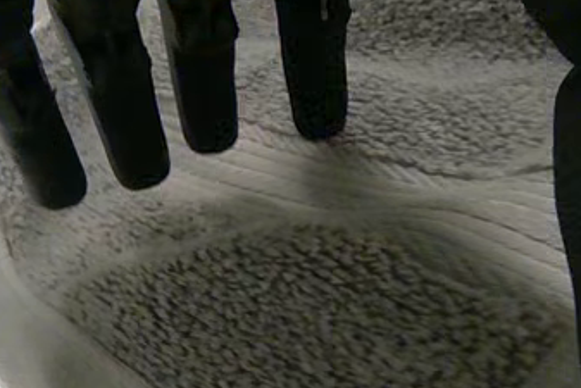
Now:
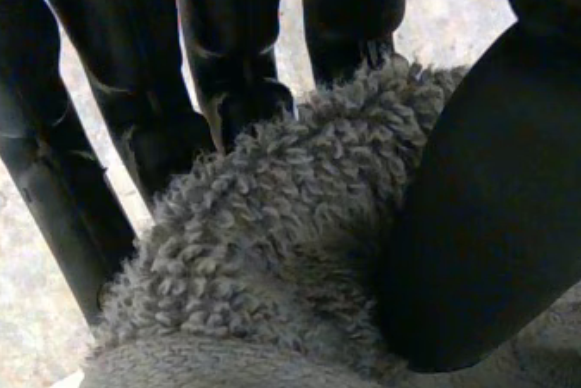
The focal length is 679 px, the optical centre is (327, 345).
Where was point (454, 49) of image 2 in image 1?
out of view
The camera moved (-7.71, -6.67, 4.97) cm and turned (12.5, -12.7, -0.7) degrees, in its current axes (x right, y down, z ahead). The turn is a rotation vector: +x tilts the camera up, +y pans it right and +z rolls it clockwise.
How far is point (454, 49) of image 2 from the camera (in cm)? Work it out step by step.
Same point in image 1: out of view, so can't triangulate
Estimated depth ≈ 67.6 cm
